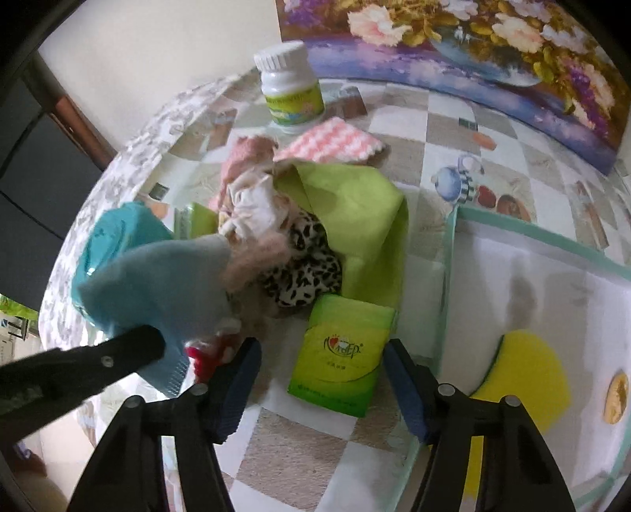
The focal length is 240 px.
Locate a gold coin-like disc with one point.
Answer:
(616, 398)

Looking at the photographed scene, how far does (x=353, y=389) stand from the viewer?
113 mm

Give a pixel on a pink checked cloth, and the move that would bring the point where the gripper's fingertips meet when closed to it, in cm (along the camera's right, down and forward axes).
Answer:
[335,144], offset (1.4, -16.0, 7.1)

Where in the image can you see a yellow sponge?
[525,378]

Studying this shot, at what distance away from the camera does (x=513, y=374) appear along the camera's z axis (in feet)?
0.31

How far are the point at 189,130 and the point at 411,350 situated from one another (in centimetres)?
36.4

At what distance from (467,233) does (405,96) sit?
22.3cm

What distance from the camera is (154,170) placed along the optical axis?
230 millimetres

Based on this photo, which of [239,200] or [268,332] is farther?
[268,332]

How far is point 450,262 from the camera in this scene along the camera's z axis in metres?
0.13

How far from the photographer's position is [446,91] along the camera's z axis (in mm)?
233

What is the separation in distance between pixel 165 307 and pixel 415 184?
20.0cm

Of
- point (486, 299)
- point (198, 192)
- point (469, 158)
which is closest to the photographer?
point (486, 299)

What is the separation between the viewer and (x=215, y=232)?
0.477 feet

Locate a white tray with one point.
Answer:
[532,276]

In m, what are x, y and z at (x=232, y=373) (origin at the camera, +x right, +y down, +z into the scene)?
(-0.034, 0.037, 0.085)

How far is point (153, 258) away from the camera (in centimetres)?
8.4

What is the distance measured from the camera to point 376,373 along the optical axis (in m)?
0.12

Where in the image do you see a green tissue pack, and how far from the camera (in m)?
(341,353), 0.120 m

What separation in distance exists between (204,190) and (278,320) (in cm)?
16.9

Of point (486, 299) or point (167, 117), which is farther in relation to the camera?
point (167, 117)

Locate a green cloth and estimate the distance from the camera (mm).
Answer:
(355,213), 138 mm

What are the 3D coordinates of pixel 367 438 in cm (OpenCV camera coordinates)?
(3.0, 10.1, 12.6)
